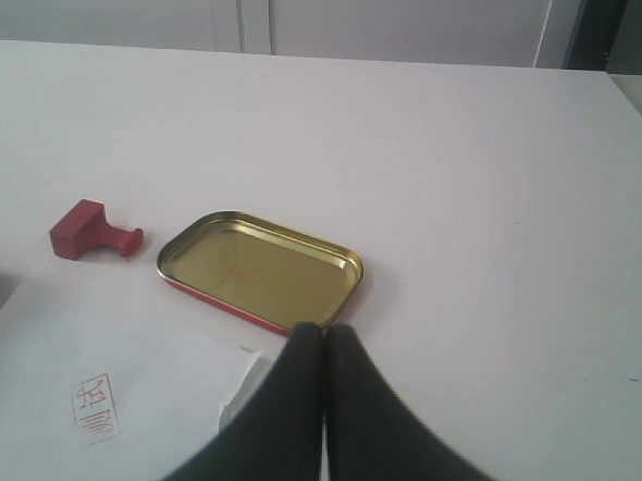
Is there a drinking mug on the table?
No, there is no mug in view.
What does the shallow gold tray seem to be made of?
Thin metal, like tin
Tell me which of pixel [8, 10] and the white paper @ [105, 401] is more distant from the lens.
Pixel [8, 10]
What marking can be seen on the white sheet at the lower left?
It has a red, roughly rectangular printed mark made of fine lines.
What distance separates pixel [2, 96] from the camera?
58.5 centimeters
